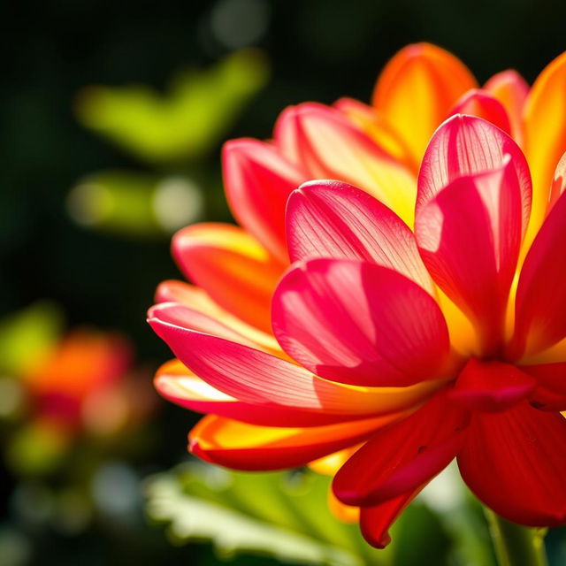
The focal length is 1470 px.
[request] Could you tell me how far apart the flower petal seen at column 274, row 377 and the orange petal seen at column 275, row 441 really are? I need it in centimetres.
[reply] About 1.7 cm.
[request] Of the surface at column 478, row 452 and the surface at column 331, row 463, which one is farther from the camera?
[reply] I'd go with the surface at column 331, row 463.
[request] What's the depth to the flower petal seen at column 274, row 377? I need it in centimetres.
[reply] 27.2 cm from the camera.
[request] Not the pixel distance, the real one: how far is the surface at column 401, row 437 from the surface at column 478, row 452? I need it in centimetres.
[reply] They're about 1.5 cm apart.
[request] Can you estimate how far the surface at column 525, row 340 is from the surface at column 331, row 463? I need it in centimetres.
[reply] Roughly 6.0 cm.
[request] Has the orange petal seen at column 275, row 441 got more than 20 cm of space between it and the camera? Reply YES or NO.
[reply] YES
